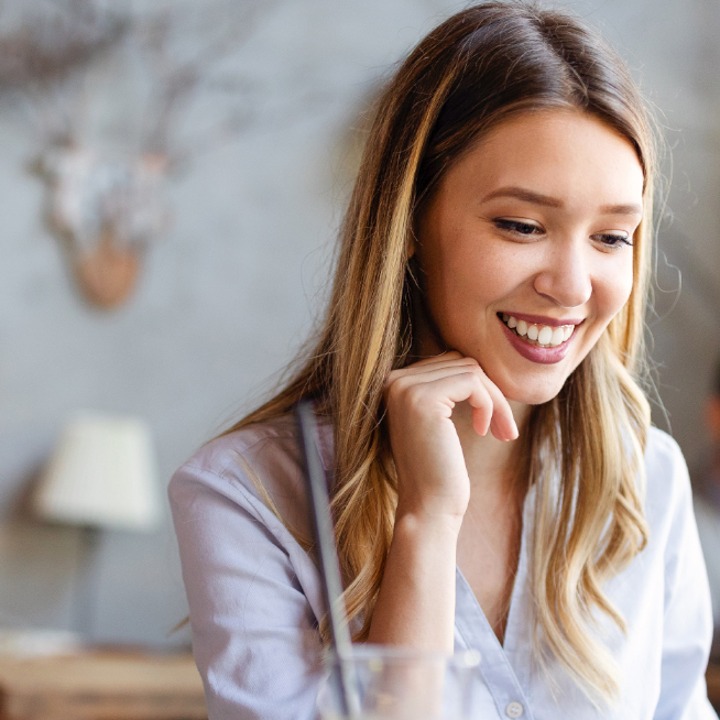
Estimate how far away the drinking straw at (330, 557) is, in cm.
77.3
